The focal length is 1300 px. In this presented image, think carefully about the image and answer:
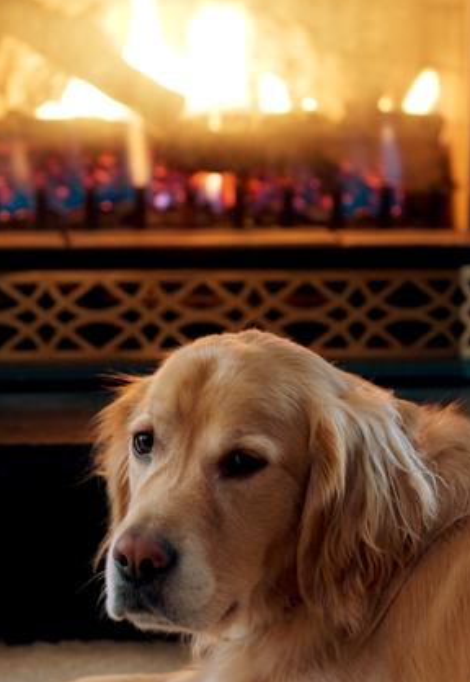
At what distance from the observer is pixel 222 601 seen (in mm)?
1814

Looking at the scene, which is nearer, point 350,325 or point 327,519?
point 327,519

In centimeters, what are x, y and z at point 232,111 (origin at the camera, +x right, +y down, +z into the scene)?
(-1, -68, 393)

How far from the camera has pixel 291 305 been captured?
394 centimetres

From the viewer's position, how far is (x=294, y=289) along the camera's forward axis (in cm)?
392

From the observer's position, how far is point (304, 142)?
3.94m

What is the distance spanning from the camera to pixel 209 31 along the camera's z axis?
392 centimetres

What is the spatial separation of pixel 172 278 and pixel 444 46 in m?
1.07

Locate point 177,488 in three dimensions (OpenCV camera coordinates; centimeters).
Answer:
(-8, 21, 181)

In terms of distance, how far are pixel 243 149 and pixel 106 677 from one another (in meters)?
2.09

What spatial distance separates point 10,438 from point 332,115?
1.57 meters

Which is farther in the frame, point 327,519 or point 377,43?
point 377,43

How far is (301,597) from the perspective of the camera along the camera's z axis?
1.90 meters

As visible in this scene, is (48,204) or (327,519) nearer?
(327,519)

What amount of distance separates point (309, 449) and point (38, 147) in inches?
89.2

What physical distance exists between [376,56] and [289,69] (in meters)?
0.26

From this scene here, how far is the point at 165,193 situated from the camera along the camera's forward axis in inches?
155

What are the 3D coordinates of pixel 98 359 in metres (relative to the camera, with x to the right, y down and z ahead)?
(-0.41, 0.06, 3.88)

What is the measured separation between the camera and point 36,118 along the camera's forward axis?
12.8 ft

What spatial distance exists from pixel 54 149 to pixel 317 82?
0.80 meters

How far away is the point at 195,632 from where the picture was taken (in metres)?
1.82
